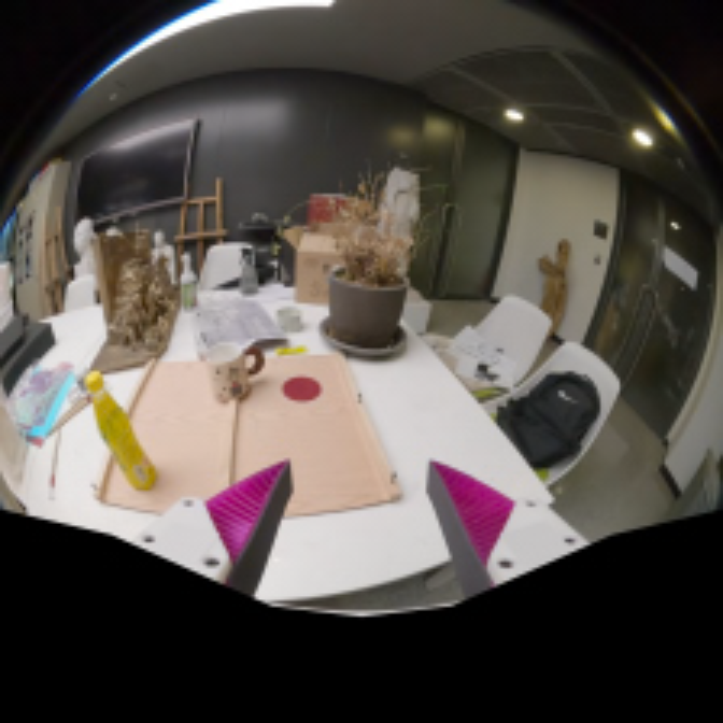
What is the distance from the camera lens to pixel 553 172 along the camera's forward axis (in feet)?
8.030

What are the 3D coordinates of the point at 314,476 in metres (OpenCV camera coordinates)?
(-0.082, 0.199, 0.455)

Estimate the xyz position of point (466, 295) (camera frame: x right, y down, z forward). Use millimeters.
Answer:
(1538, -961, 3895)

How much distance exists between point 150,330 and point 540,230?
431.2 cm

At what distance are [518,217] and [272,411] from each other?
4339 millimetres

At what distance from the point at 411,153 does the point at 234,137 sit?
181.7 centimetres

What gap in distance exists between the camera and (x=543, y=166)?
2553mm

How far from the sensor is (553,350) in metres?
2.990

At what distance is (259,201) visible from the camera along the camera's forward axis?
7.180 feet

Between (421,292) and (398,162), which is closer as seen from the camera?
(398,162)

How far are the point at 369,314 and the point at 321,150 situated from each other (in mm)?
2335

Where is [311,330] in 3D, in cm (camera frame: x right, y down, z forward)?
(-16.6, -9.8, 91.5)

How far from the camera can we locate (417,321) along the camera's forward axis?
2.482 metres

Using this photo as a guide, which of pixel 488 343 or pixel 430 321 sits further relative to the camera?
pixel 430 321

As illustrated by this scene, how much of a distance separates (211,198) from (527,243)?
402.7 centimetres

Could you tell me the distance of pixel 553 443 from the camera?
0.818 metres

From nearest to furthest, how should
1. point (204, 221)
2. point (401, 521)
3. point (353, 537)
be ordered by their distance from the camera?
point (353, 537)
point (401, 521)
point (204, 221)

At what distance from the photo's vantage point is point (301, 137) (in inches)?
77.09

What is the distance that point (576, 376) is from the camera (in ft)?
2.985

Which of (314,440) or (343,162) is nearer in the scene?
(314,440)

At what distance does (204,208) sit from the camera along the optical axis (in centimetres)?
202.1

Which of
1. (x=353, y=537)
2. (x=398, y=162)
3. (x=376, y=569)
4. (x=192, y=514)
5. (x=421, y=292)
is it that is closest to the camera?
(x=192, y=514)

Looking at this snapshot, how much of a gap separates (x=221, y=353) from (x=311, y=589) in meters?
0.505
